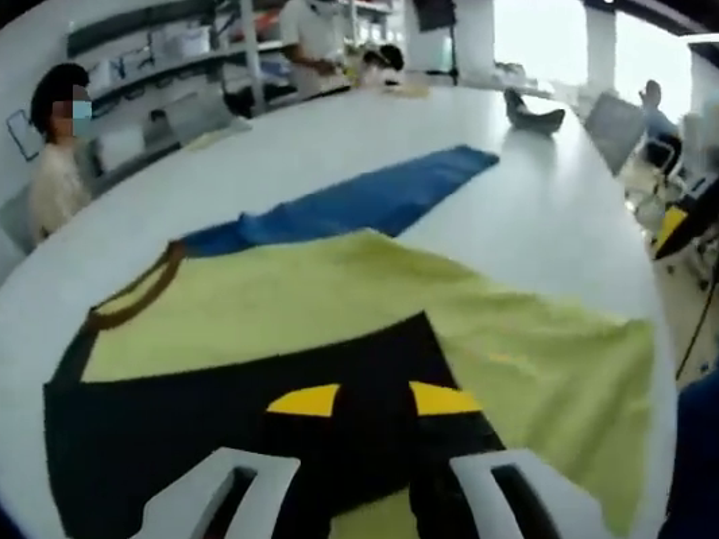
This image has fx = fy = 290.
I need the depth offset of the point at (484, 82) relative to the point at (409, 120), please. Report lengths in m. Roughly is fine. 1.90m
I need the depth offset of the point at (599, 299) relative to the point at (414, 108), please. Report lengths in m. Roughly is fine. -0.61m
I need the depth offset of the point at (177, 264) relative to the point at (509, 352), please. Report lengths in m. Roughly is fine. 0.10m
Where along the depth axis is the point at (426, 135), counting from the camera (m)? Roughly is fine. 0.51m
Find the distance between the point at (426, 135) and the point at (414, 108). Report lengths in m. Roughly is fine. 0.35m
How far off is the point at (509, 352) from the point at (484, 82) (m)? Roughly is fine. 3.49m
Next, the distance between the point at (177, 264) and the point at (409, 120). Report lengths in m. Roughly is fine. 0.62m
